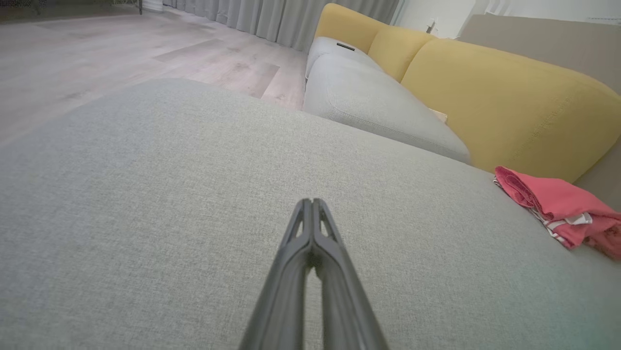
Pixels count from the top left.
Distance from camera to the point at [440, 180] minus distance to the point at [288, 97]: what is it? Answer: -128.3 centimetres.
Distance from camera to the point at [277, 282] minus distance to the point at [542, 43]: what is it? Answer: -94.8 centimetres.
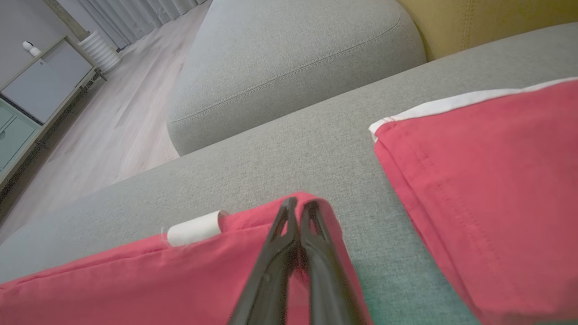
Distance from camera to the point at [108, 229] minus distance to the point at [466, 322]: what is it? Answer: 17.9 centimetres.
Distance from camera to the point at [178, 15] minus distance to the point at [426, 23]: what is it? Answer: 284.2 centimetres.
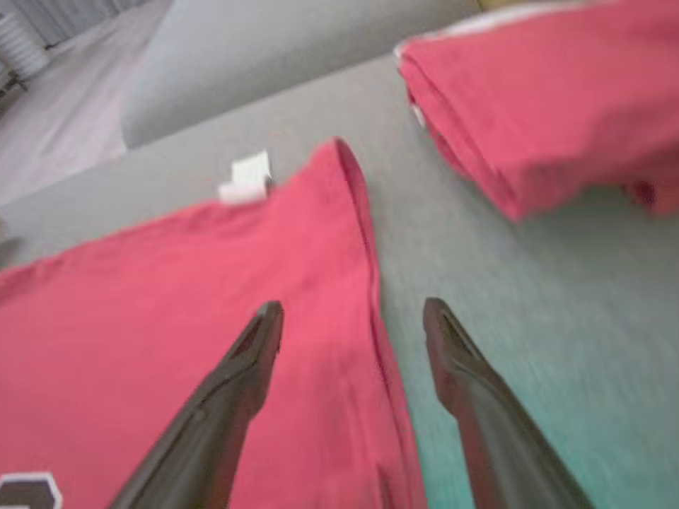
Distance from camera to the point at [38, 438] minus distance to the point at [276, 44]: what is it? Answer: -32.8 centimetres.
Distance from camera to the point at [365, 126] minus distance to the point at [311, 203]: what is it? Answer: 4.7 centimetres.
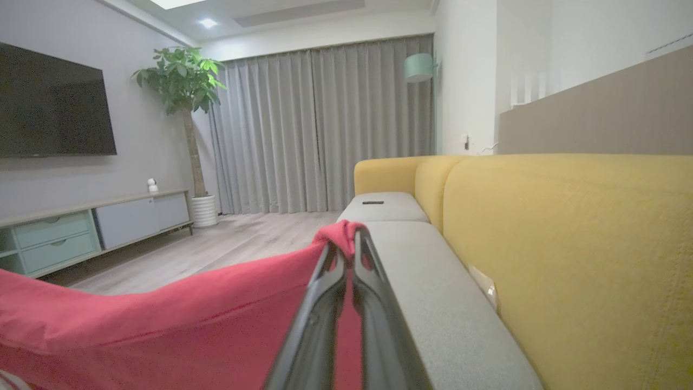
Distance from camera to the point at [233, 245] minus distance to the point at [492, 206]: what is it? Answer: 168.8 centimetres.
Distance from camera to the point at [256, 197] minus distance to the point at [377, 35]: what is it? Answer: 63.7 centimetres.
